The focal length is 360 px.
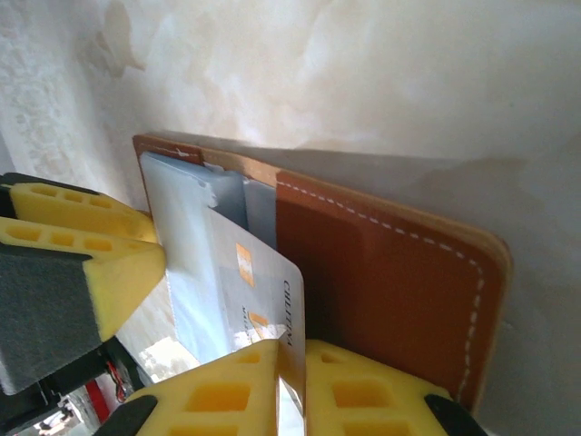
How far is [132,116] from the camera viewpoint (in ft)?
0.535

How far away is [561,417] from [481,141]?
0.055m

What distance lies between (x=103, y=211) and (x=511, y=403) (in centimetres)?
16.8

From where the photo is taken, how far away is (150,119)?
0.494 ft

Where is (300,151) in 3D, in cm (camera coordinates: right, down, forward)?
(0.3, -1.8, 9.4)

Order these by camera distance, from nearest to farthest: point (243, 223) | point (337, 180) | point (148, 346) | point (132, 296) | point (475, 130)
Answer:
1. point (475, 130)
2. point (337, 180)
3. point (243, 223)
4. point (132, 296)
5. point (148, 346)

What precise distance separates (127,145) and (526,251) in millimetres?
177

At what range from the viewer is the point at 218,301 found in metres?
0.127

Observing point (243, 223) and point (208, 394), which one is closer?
point (208, 394)

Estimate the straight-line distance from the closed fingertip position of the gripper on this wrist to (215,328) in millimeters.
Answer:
53

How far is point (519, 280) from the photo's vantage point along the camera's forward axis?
65 mm

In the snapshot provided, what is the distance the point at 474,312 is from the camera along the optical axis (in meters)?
0.065

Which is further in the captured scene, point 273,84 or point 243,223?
point 243,223

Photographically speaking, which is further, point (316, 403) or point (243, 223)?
point (243, 223)

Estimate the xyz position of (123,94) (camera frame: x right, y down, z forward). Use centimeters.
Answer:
(-7.7, -5.9, 16.3)

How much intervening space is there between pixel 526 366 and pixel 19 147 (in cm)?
55.7

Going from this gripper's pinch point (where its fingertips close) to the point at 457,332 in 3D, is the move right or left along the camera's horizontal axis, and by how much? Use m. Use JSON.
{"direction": "right", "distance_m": 0.032}

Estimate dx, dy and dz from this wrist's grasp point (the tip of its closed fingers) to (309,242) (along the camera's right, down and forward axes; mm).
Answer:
(4, -30, 0)

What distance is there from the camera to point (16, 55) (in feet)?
0.940

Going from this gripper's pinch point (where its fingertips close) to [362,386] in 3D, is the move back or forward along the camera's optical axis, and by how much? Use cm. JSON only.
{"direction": "back", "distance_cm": 2.3}

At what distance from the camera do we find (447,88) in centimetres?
6.2

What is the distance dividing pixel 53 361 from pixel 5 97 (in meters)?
0.398

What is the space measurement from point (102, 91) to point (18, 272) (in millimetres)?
107

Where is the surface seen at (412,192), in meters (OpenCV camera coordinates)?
(0.025, -0.006, 0.074)

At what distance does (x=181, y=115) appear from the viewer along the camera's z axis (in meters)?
0.131

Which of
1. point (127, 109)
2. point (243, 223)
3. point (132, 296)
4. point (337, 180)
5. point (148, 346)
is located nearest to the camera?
point (337, 180)

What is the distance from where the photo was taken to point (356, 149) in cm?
8.1
